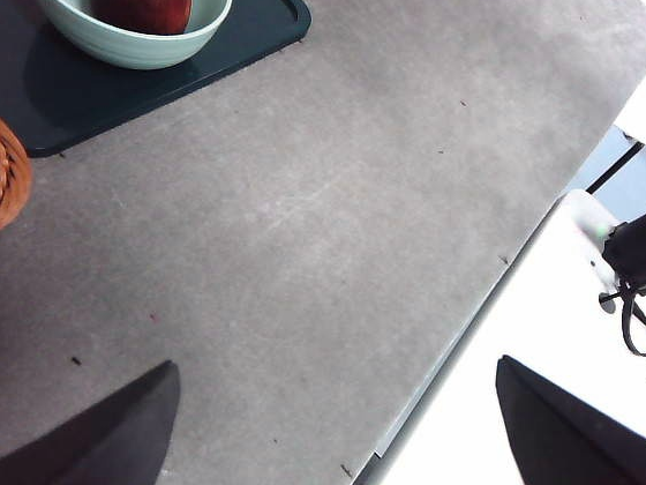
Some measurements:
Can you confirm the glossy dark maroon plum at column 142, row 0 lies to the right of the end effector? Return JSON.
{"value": false}
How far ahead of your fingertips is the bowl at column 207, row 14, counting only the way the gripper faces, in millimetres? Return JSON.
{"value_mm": 284}
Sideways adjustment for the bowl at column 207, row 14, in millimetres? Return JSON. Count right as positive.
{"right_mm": -91}
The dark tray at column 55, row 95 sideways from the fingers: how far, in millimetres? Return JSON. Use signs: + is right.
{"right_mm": -173}
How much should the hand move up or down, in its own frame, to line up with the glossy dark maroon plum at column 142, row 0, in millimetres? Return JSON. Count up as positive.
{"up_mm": 98}
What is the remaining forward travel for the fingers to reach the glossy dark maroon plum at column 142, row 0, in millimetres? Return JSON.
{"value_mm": 239}
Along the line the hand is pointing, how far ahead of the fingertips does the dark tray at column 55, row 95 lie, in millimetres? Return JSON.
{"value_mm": 226}
